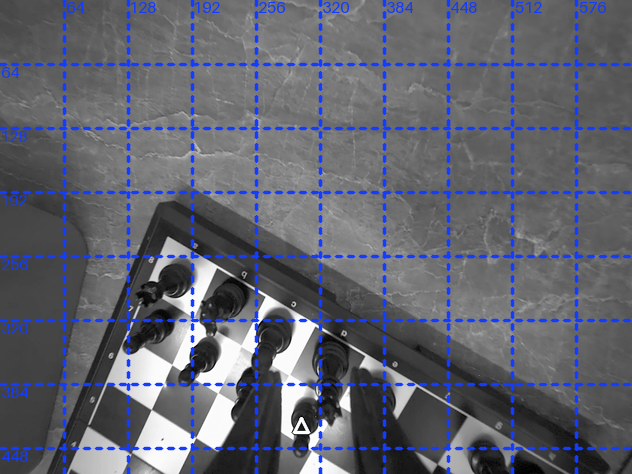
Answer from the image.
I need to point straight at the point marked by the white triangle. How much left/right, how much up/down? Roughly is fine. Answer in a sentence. In the wrist camera view, aligning the jaws with the point marked by the white triangle takes a move of 0.01 meters to the left and 0.07 meters down.
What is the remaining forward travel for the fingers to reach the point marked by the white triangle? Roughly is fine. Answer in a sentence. Counting only the direction the gripper points, the point marked by the white triangle is ahead of the jaw tips by 0.03 meters.
